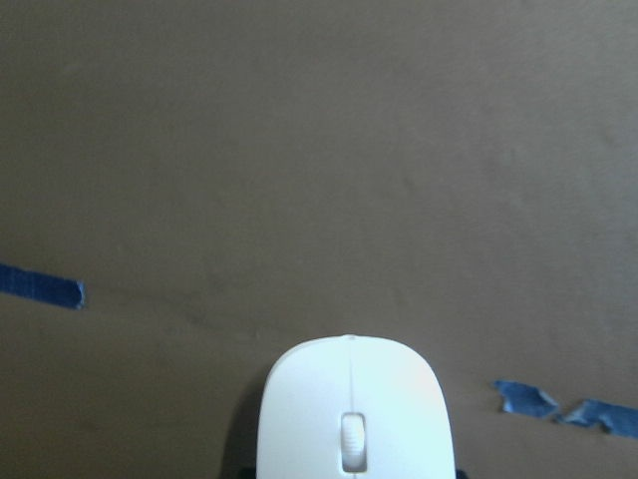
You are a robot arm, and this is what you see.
**If you stretched a string from the surface at <585, 177> straight to the surface at <156, 259>, how long would it be?
(A) 30.1 centimeters (B) 14.8 centimeters**
B

**Let me know the depth of the surface at <381, 40>.
(A) 15.7 centimeters (B) 30.4 centimeters**
A

**What's the camera's distance to the surface at <180, 286>?
(A) 16.0 centimeters (B) 27.1 centimeters**
A

**Now find how far the surface at <487, 267> is from the surface at <381, 40>.
(A) 4.4 centimeters (B) 31.6 centimeters (C) 8.5 centimeters (D) 16.4 centimeters**
C

**Give me the range from the camera to the surface at <156, 259>.
(A) 4.4 centimeters (B) 8.4 centimeters (C) 16.1 centimeters (D) 2.3 centimeters**
C

**What depth would a depth sensor at the camera report for the surface at <585, 177>?
(A) 15.4 centimeters (B) 8.7 centimeters (C) 4.9 centimeters**
A

**Depth estimate for the surface at <307, 202>, please.
(A) 23.0 centimeters (B) 15.8 centimeters**
B

**How far would I have to move to get from the surface at <180, 286> to the surface at <307, 202> in a straight line?
(A) 5.3 centimeters (B) 11.1 centimeters (C) 7.6 centimeters**
A

